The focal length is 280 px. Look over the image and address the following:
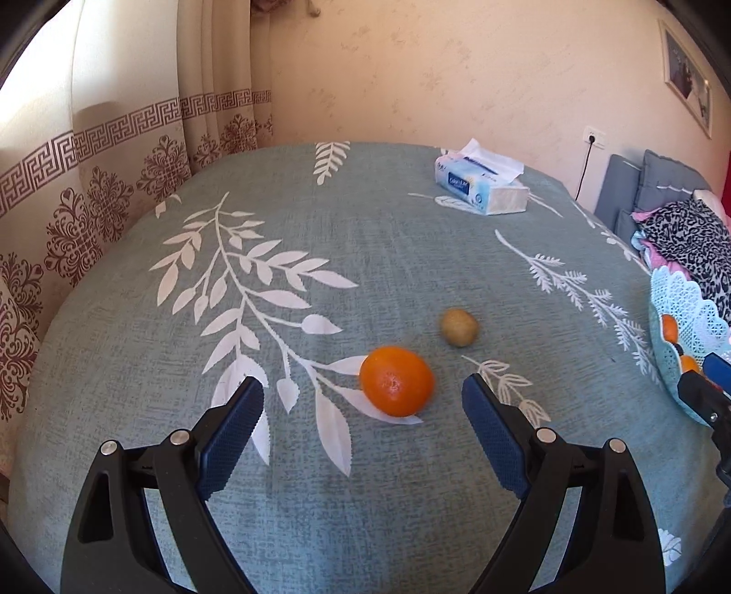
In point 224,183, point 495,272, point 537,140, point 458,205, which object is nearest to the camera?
point 495,272

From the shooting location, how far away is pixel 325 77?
805mm

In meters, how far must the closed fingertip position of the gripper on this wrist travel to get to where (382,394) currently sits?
0.019

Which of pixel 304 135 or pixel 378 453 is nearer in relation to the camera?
pixel 378 453

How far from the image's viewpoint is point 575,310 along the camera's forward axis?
21.6 cm

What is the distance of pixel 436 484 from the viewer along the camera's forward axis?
120mm

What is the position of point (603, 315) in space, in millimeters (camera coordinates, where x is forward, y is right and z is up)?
(213, 251, -14)

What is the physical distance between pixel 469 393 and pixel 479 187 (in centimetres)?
31.0

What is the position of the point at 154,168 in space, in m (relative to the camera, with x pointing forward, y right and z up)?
(0.370, -0.384, 0.247)

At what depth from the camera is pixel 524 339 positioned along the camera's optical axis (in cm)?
19.3

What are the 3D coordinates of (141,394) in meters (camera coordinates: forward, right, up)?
(0.140, -0.151, -0.063)

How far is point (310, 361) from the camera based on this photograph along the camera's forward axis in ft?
0.577

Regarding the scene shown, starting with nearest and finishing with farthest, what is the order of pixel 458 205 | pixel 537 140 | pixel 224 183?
pixel 458 205 < pixel 224 183 < pixel 537 140

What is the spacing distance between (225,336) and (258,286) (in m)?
0.057

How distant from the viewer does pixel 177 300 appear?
0.205 meters

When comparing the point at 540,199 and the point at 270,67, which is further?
the point at 270,67

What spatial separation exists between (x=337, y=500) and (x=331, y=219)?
0.892 feet

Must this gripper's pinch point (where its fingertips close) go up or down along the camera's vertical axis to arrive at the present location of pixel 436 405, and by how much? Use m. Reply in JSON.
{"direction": "down", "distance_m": 0.027}

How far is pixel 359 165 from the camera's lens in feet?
1.397

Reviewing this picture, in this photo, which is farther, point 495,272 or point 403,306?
point 495,272

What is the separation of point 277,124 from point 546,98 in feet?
3.880

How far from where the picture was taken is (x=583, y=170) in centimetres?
100.7

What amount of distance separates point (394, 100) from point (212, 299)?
104.8cm

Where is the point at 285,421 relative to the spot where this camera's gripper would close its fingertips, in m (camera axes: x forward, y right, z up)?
(0.015, -0.043, -0.033)

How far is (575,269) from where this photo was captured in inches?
10.48

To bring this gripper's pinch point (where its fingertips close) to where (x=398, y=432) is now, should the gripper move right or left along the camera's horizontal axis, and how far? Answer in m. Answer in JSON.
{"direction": "right", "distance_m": 0.020}

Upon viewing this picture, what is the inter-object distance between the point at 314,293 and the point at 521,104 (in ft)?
4.176
